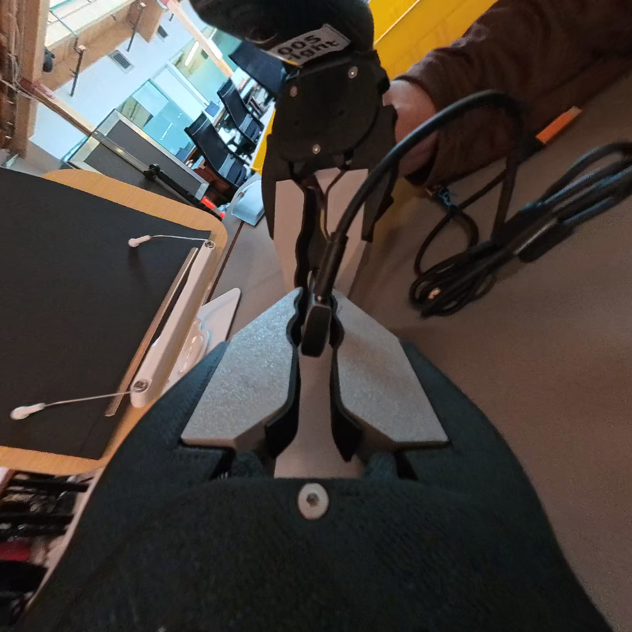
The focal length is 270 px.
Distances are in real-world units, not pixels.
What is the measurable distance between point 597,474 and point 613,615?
44 millimetres

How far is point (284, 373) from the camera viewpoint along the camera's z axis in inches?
3.25

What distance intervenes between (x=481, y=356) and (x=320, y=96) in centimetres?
18.4

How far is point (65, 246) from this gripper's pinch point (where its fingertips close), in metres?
0.332

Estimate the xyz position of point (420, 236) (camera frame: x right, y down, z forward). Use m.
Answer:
(0.093, -0.070, 0.236)

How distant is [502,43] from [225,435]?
295mm

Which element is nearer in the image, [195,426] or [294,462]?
[195,426]

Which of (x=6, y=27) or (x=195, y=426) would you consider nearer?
(x=195, y=426)

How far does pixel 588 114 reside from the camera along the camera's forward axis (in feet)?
0.614

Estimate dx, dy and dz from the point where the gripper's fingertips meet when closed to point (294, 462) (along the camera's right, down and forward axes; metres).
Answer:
(-0.017, 0.130, 0.057)

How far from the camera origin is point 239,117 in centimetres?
334.8

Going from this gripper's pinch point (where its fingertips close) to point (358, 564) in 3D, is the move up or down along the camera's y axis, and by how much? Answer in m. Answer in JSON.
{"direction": "down", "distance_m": 0.054}

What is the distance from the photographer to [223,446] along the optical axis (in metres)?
0.063

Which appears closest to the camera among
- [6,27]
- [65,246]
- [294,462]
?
[294,462]

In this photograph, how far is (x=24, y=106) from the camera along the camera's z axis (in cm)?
441.6

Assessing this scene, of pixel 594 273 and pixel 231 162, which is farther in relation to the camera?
pixel 231 162

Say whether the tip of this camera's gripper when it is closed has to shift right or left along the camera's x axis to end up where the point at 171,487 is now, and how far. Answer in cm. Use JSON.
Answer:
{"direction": "left", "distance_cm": 3.0}

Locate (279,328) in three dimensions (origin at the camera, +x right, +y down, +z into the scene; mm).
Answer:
(-14, 5, 101)

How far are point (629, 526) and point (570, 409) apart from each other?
0.042 m

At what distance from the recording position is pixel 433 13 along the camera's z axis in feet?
0.757

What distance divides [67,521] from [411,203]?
9.897 ft

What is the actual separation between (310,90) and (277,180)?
55 mm

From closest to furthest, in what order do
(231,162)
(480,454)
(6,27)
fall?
(480,454)
(231,162)
(6,27)

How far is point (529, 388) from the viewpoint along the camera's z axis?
0.445ft

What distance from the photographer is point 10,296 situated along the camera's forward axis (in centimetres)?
26.5

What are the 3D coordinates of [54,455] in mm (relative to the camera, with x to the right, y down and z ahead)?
(-219, 116, 222)

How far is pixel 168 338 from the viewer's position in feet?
0.903
